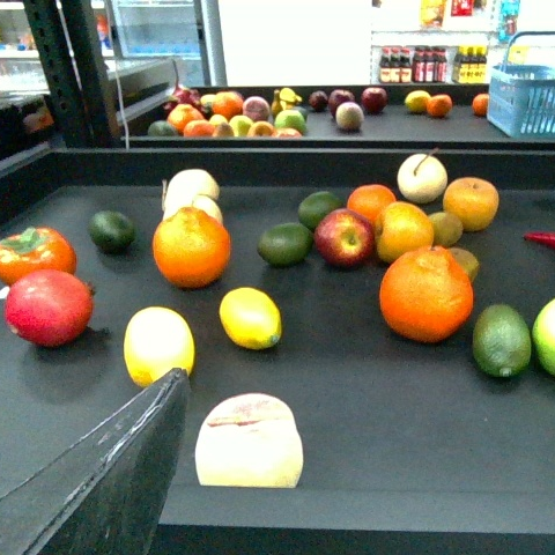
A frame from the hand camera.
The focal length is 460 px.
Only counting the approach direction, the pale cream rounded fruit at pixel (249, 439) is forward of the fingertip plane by 16 cm.
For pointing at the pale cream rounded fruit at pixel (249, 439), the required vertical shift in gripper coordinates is down.
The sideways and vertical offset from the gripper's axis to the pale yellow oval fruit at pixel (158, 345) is 18 cm left and 20 cm down.
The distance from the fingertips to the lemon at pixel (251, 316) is 40 cm.
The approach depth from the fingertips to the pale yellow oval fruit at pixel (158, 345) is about 28 cm.
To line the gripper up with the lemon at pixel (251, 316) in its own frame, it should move 10 cm left and 21 cm down.
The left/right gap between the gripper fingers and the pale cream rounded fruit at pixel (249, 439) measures 7 cm left.
